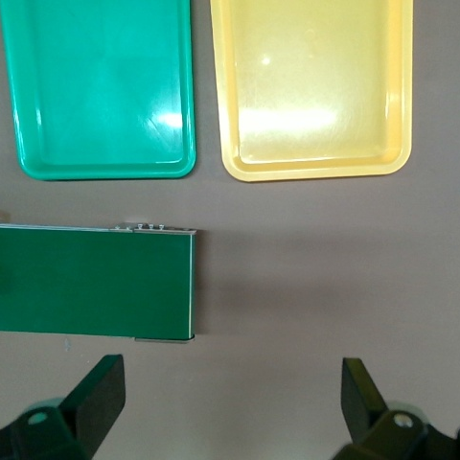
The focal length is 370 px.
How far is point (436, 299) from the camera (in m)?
0.576
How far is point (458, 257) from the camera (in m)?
0.564
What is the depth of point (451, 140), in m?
0.536
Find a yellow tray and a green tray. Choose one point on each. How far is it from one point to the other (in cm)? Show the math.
Yellow tray: at (314, 72), depth ≈ 52.2 cm
Green tray: at (100, 72), depth ≈ 52.4 cm
Difference across the image ≈ 30.5 cm
Depth difference = 52.4 - 52.2 = 0.2 cm
Straight-line distance = sqrt(difference across the image^2 + depth difference^2) = sqrt(30.5^2 + 0.2^2) = 30.5 cm
